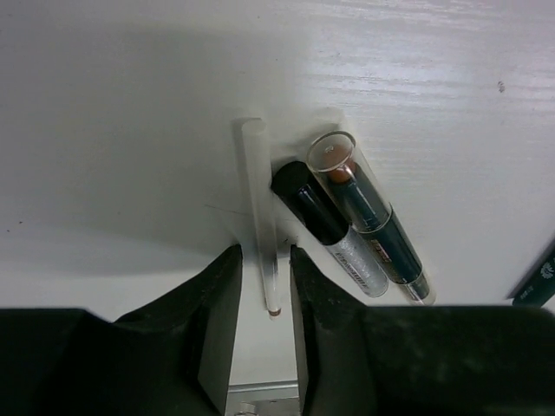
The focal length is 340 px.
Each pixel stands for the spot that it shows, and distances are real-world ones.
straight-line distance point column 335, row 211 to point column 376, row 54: 5 centimeters
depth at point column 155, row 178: 11 centimeters
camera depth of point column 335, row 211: 12 centimeters
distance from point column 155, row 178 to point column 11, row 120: 4 centimeters
